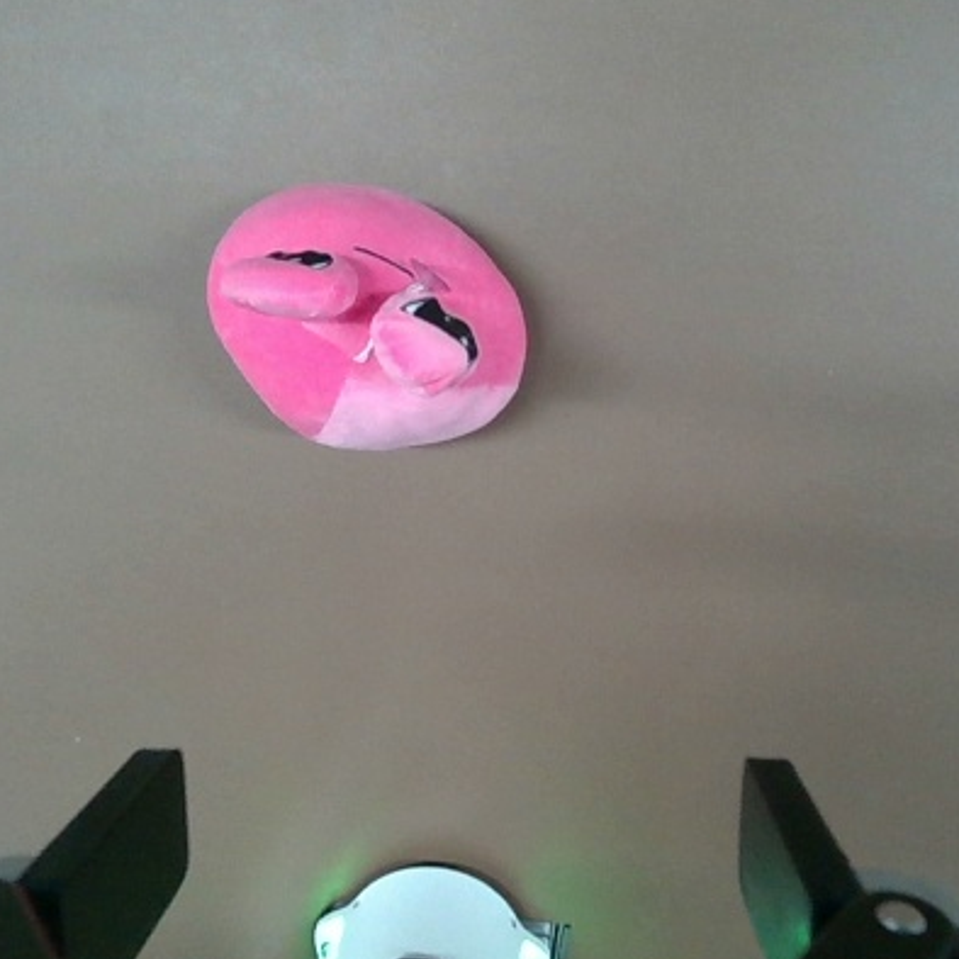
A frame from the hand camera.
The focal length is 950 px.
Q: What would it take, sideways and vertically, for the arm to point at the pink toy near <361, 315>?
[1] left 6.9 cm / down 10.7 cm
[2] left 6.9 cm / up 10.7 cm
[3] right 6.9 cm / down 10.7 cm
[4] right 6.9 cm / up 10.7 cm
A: [2] left 6.9 cm / up 10.7 cm
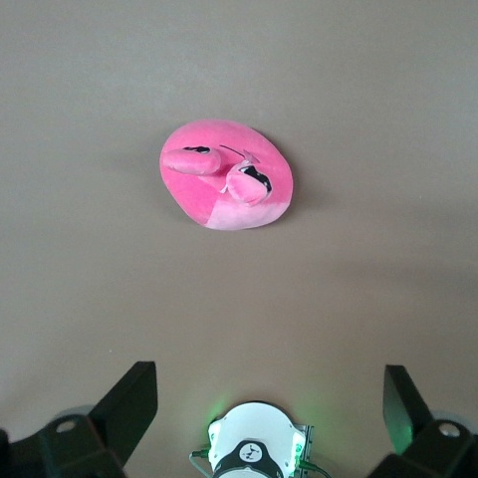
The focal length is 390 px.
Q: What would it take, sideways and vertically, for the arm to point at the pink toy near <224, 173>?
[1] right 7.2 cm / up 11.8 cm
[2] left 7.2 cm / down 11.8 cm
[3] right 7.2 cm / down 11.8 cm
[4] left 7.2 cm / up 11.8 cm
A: [4] left 7.2 cm / up 11.8 cm
